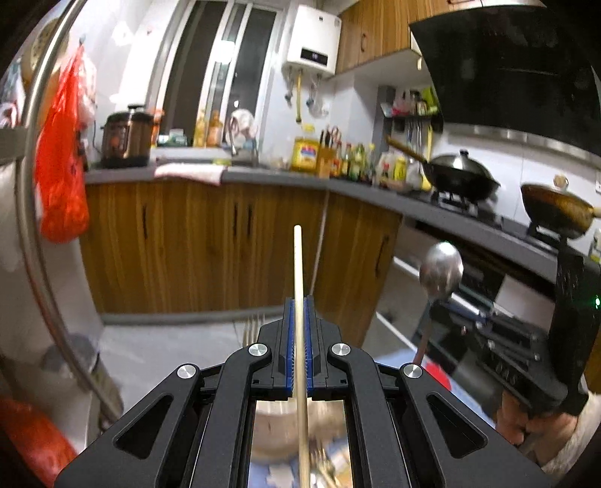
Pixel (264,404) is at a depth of 0.158 metres.
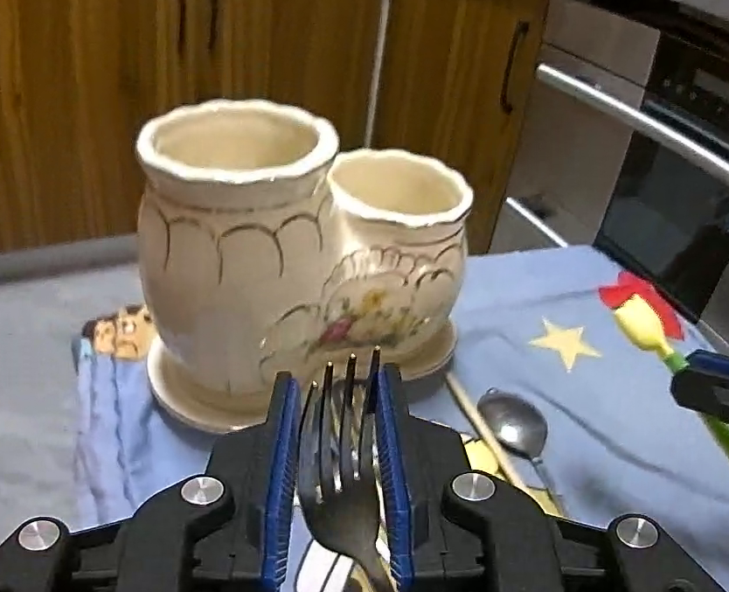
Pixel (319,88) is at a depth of 1.107 metres.
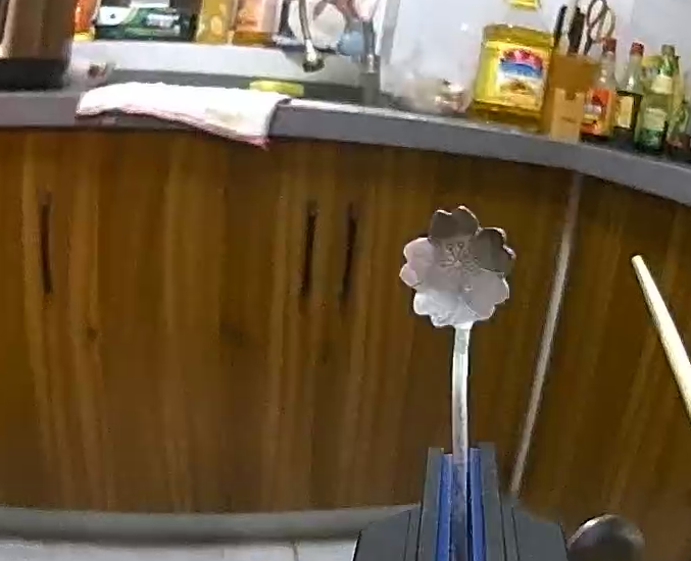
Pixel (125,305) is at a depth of 0.919 metres.
